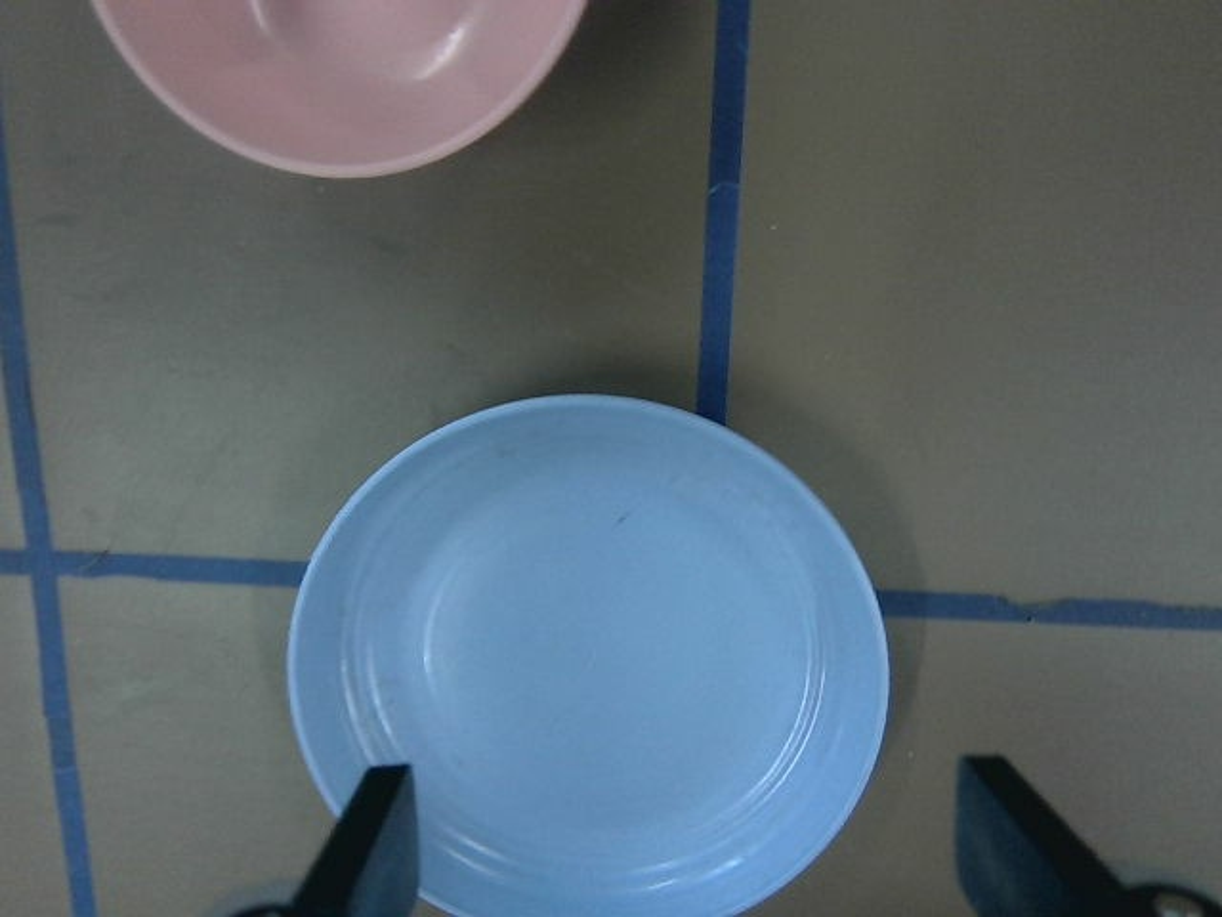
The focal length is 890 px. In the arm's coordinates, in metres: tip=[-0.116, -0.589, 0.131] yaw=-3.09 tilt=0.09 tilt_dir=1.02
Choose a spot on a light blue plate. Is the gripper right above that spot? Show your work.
Light blue plate: at (583, 610)
Going straight down, the gripper lands at: (673, 558)
Offset right in the picture ~ -0.030 m
Offset up in the picture ~ -0.018 m
Picture right, in the arm's axes = (cos(yaw), sin(yaw)) = (cos(-3.09), sin(-3.09)) = (-0.999, -0.052)
Picture up, in the arm's axes = (-sin(yaw), cos(yaw)) = (0.052, -0.999)
Move = offset right * picture right + offset up * picture up = -0.030 * (-0.999, -0.052) + (-0.018) * (0.052, -0.999) = (0.029, 0.020) m
Goal = tip + move = (-0.116, -0.589) + (0.029, 0.020) = (-0.087, -0.569) m
Distance to move = sqrt(0.029**2 + 0.020**2) = 0.035 m
Lined up (within 0.02 m)? 0.035 >= 0.02, so no
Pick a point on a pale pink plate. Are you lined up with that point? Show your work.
Pale pink plate: at (316, 86)
Going straight down, the gripper lands at: (673, 558)
Offset right in the picture ~ -0.099 m
Offset up in the picture ~ 0.144 m
Picture right, in the arm's axes = (cos(yaw), sin(yaw)) = (cos(-3.09), sin(-3.09)) = (-0.999, -0.052)
Picture up, in the arm's axes = (-sin(yaw), cos(yaw)) = (0.052, -0.999)
Move = offset right * picture right + offset up * picture up = -0.099 * (-0.999, -0.052) + 0.144 * (0.052, -0.999) = (0.106, -0.139) m
Goal = tip + move = (-0.116, -0.589) + (0.106, -0.139) = (-0.010, -0.728) m
Distance to move = sqrt(0.106**2 + (-0.139)**2) = 0.175 m
Lined up (within 0.02 m)? 0.175 >= 0.02, so no
